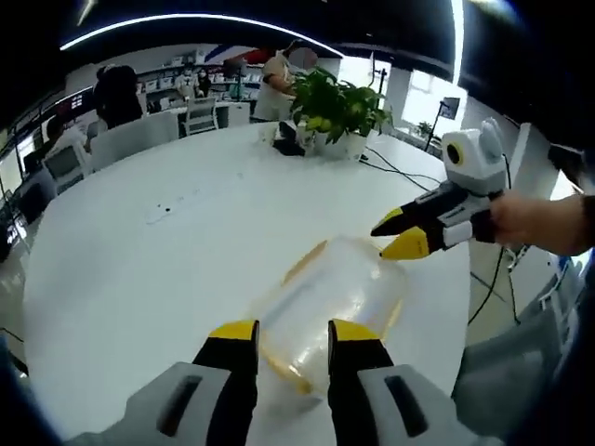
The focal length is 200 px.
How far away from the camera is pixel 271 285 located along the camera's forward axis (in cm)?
25.3

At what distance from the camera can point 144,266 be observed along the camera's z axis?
238mm

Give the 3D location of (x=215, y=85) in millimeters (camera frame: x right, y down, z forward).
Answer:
(-1937, -3557, 3566)

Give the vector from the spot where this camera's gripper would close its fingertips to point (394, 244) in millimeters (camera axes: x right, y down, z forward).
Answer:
(97, -37, 44)

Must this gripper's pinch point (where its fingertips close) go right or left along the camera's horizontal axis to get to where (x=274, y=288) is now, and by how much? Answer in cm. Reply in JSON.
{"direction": "left", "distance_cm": 2.3}

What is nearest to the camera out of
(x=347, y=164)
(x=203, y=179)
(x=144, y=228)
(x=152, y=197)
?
(x=144, y=228)

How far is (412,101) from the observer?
3784 mm

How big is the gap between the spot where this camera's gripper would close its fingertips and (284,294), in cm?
12.6

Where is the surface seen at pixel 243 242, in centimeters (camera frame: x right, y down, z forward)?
(-8.1, 2.0, 30.6)

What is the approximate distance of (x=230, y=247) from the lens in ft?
0.968

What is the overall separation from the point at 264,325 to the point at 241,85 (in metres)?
4.703

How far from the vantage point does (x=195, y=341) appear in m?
0.178

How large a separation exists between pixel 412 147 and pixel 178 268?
5.870 feet

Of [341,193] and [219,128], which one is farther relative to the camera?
[219,128]

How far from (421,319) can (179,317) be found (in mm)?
332

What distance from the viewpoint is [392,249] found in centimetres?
16.9

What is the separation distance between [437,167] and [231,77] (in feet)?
14.641

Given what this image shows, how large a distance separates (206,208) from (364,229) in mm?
315

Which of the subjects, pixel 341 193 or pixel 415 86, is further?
pixel 415 86

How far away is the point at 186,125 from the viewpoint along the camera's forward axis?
2260 millimetres

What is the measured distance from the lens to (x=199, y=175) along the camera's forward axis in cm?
46.9

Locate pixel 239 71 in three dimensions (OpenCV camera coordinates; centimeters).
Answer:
(-120.9, -353.0, 315.0)

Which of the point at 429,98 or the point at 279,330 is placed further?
the point at 429,98

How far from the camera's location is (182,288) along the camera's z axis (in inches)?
8.91

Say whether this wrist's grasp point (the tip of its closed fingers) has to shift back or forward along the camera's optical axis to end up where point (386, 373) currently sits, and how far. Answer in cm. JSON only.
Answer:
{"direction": "back", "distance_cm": 7.4}

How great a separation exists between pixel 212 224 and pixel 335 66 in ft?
21.746

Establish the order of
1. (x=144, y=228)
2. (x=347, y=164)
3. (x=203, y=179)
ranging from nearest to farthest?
(x=144, y=228) < (x=203, y=179) < (x=347, y=164)
